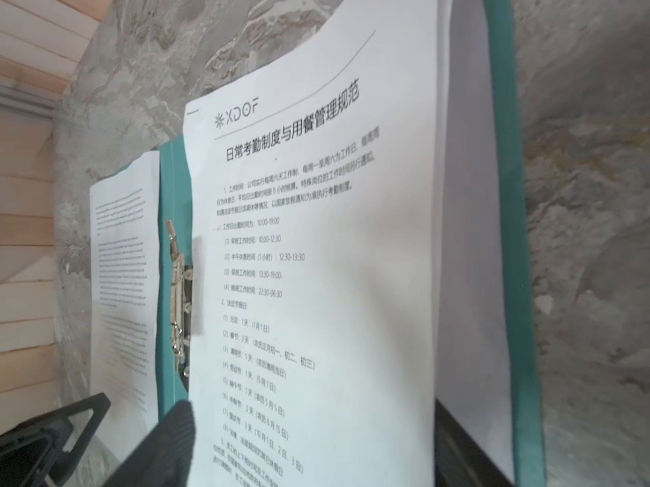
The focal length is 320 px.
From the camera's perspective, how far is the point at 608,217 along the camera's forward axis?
0.344ft

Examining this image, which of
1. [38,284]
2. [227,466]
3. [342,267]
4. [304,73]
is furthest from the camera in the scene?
[38,284]

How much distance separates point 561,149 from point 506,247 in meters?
0.035

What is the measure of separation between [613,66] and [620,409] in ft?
0.320

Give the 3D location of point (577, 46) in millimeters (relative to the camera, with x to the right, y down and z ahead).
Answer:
(82, -61, 109)

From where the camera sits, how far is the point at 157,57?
29.6 centimetres

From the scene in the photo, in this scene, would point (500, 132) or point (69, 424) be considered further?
point (69, 424)

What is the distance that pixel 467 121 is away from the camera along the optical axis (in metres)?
0.127

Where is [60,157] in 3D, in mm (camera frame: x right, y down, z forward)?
(-481, -146, 528)

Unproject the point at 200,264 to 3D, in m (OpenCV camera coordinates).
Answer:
(-0.094, 0.015, 0.229)

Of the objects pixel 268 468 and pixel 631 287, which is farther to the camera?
pixel 268 468

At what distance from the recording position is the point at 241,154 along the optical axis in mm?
202

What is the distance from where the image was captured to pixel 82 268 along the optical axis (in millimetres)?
432

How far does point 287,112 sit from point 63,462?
347 mm

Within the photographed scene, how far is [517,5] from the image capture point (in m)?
0.119

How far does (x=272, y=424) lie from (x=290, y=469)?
22mm

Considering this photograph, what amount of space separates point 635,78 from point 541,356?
85mm

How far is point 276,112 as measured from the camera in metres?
0.184

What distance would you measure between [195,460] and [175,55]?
0.316 meters

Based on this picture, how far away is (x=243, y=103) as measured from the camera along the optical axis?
204 mm

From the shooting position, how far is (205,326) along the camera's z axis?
221 millimetres

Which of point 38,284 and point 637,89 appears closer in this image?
point 637,89

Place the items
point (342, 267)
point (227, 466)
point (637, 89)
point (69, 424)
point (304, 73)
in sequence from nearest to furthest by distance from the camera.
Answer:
1. point (637, 89)
2. point (342, 267)
3. point (304, 73)
4. point (227, 466)
5. point (69, 424)
